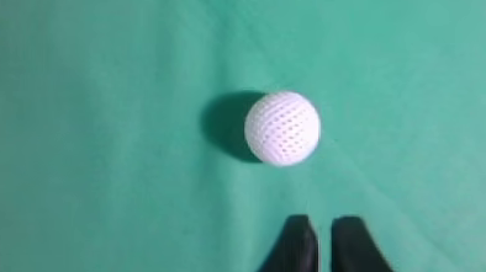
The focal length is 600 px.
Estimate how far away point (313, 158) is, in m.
0.36
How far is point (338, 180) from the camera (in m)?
0.36
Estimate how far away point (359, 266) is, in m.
0.09
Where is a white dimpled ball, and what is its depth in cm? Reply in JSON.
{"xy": [281, 123], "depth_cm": 32.6}
